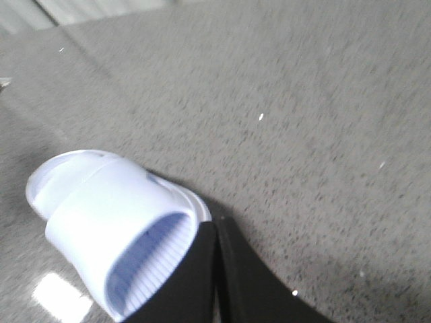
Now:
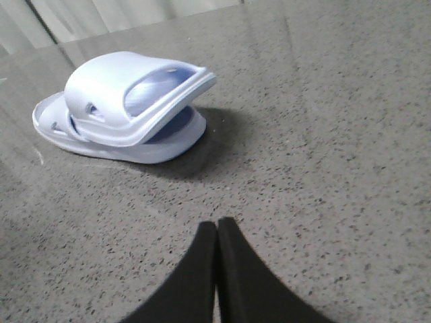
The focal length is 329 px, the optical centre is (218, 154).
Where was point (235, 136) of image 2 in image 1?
hidden
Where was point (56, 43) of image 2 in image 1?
[57, 25]
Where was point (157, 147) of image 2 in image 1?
hidden
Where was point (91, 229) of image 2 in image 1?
out of view
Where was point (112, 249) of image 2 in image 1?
out of view
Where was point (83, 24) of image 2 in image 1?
[79, 8]
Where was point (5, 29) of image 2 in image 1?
[2, 10]
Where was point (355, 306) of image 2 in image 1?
out of view
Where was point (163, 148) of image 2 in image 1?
hidden
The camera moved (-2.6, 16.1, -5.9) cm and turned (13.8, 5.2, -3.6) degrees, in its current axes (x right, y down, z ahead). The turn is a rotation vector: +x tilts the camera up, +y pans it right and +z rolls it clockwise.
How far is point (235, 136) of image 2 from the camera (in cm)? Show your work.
Same point in image 1: hidden, so can't triangulate
Depth ≈ 30.4 cm
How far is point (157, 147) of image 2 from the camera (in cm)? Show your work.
Same point in image 1: hidden, so can't triangulate
Depth ≈ 29.7 cm
